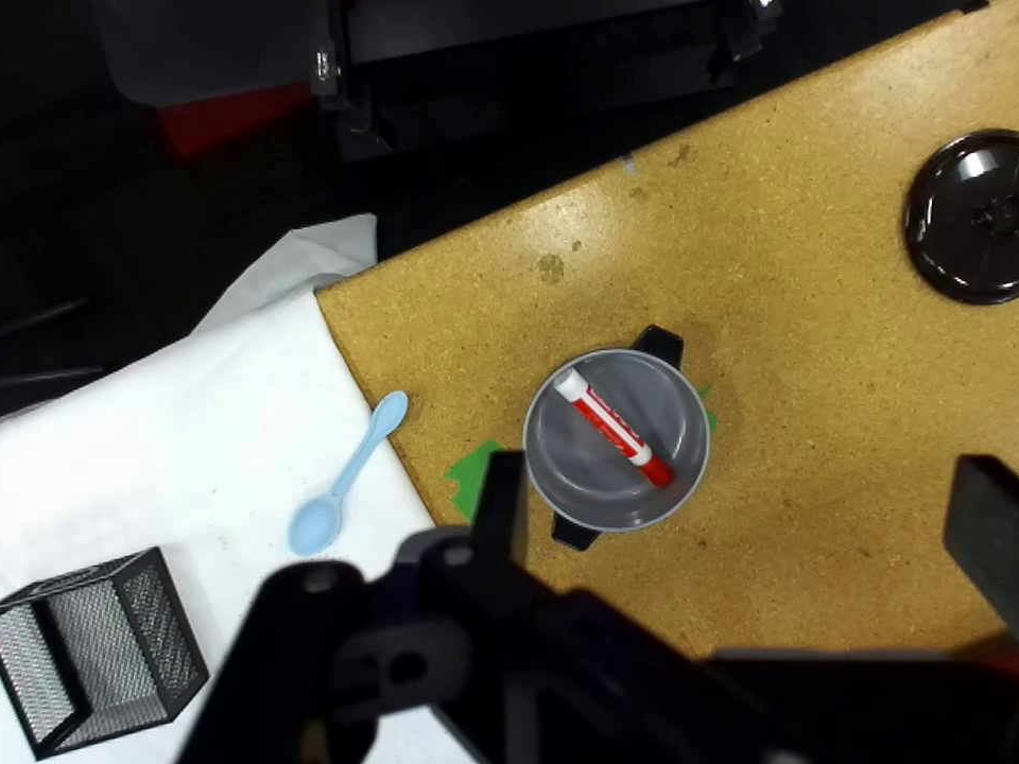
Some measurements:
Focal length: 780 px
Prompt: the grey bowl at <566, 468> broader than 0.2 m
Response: no

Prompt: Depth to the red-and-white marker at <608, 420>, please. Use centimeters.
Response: roughly 52.2 cm

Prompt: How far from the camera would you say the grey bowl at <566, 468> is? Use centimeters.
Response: roughly 57.3 cm

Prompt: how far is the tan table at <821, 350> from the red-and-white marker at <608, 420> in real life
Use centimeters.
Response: roughly 17.1 cm

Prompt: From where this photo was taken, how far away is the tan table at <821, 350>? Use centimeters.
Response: roughly 57.0 cm

